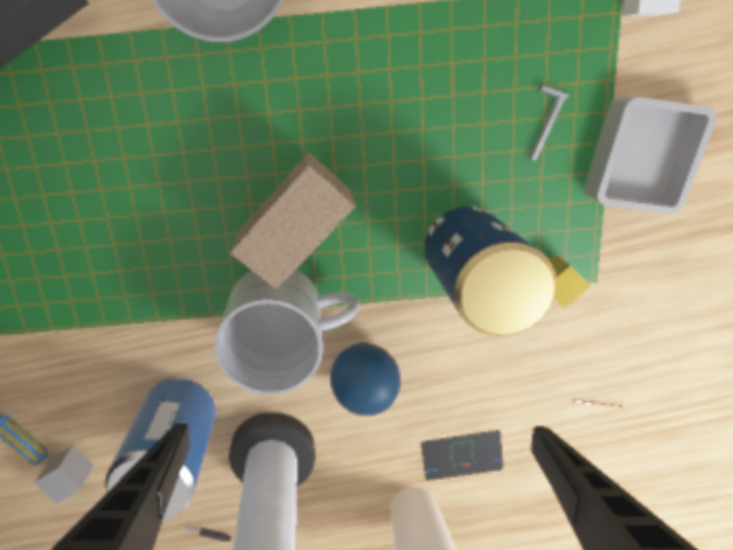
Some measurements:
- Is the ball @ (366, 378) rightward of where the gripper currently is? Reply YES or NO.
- YES
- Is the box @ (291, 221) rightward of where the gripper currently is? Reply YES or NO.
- NO
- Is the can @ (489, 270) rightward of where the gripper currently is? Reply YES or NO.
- YES
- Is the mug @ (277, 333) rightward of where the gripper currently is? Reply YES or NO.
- NO
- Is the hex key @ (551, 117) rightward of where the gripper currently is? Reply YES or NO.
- YES
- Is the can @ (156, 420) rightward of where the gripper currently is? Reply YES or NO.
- NO
